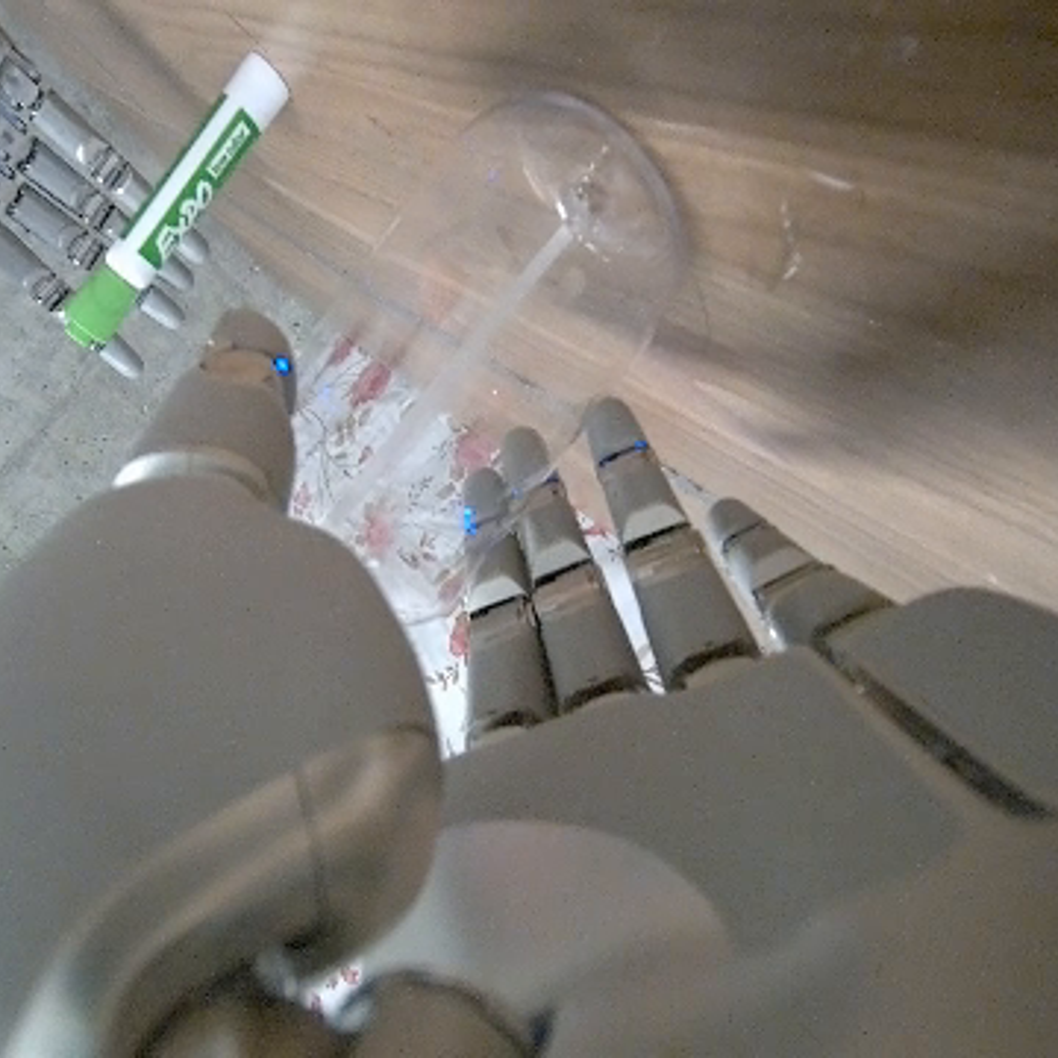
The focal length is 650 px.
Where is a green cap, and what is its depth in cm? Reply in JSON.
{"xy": [101, 307], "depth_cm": 24.6}
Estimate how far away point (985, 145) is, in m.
0.084
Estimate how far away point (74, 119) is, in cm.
31.8
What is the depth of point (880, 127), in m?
0.092
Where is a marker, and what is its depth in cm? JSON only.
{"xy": [257, 92], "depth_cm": 24.3}
